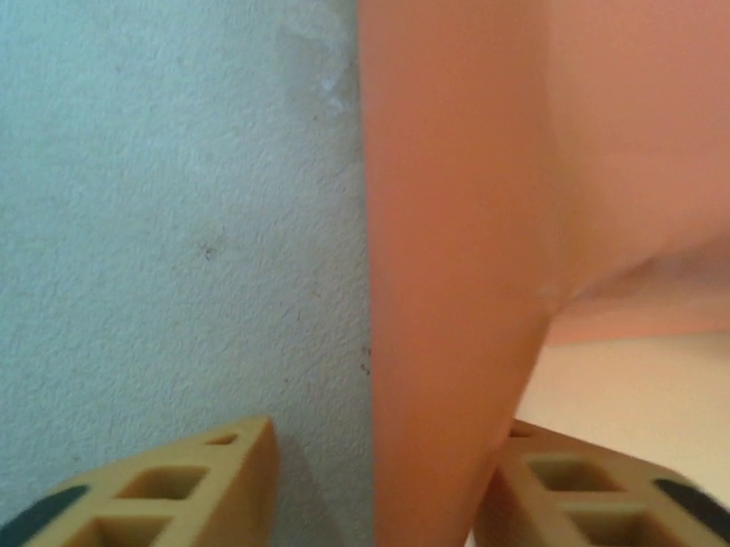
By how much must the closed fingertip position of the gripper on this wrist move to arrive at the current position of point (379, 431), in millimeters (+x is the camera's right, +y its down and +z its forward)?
(4, 2, 8)

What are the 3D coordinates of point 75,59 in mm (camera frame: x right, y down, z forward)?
(-60, -45, 93)

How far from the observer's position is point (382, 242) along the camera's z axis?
4.07 inches

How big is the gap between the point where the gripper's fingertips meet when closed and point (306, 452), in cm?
1.5

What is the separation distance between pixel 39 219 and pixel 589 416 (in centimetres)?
13.5

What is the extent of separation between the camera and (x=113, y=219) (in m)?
0.092

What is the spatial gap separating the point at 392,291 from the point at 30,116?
8.5cm

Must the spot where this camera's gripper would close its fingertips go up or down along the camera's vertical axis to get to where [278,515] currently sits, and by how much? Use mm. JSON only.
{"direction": "down", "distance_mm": 19}

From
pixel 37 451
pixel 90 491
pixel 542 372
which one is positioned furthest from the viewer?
pixel 542 372

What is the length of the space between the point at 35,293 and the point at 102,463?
37 millimetres

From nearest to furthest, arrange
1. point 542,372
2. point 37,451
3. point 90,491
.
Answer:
point 90,491, point 37,451, point 542,372

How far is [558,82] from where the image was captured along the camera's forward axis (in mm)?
119

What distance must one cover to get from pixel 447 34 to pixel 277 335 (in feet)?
0.274

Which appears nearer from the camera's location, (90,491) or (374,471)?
(90,491)

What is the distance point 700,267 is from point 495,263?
61 millimetres

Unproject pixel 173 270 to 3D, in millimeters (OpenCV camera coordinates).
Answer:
(-40, 0, 94)

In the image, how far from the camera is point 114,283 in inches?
3.61

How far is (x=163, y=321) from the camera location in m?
0.093

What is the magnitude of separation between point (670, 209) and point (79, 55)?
15.0cm

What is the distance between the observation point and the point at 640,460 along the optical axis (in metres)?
0.069

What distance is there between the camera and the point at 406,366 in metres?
0.100

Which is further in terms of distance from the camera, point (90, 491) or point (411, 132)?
point (411, 132)

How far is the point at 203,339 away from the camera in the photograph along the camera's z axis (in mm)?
95

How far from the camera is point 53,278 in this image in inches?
3.51

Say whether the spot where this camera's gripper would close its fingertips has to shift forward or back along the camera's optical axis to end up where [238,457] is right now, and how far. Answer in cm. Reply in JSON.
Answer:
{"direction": "back", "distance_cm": 2.1}

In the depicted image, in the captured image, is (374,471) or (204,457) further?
(374,471)

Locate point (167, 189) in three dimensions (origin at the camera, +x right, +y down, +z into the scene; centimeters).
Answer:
(-4.2, -1.7, 9.5)
